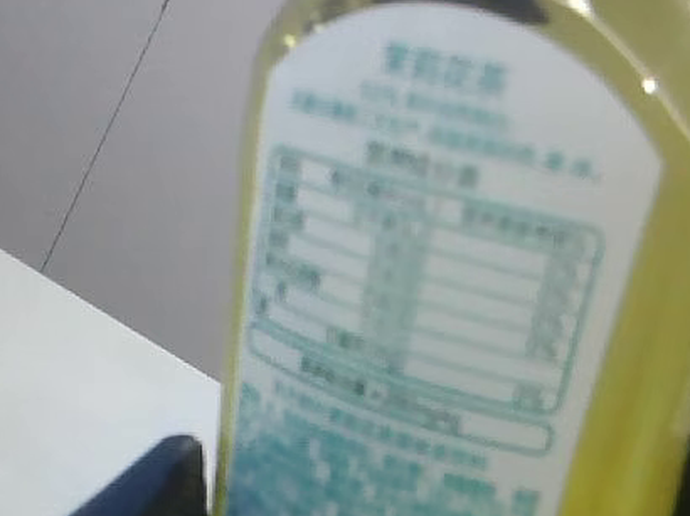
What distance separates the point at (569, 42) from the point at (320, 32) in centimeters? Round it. 3 centimeters
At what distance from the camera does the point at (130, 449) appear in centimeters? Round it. 62 centimeters
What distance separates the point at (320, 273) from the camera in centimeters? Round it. 11 centimeters
